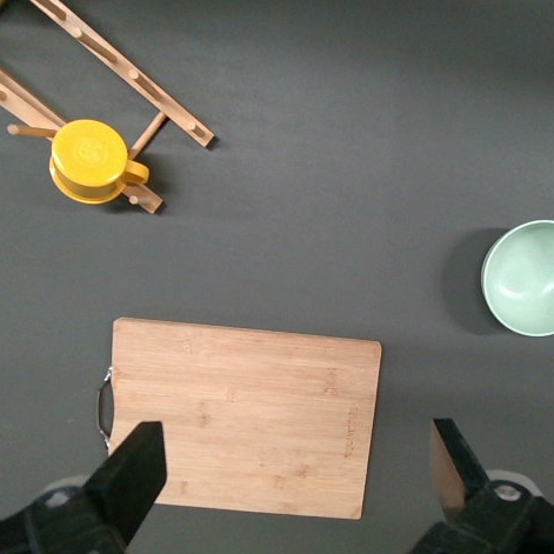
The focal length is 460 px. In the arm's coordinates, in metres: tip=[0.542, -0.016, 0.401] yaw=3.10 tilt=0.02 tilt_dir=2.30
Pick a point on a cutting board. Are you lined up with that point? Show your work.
Cutting board: at (266, 412)
Going straight down, the gripper lands at: (316, 293)
Offset right in the image ≈ -0.067 m
Offset up in the image ≈ -0.148 m
Image right, in the arm's axes = (cos(yaw), sin(yaw)) = (cos(3.10), sin(3.10)) = (-0.999, 0.042)
Image up, in the arm's axes = (-sin(yaw), cos(yaw)) = (-0.042, -0.999)
Move = offset right · image right + offset up · image up = -0.067 · (-0.999, 0.042) + (-0.148) · (-0.042, -0.999) = (0.073, 0.145) m
Target = tip + move = (0.542, -0.016) + (0.073, 0.145) = (0.615, 0.129) m
Distance to move = √(0.073² + 0.145²) = 0.162 m
Lined up (within 0.02 m)? 0.162 ≥ 0.02, so no
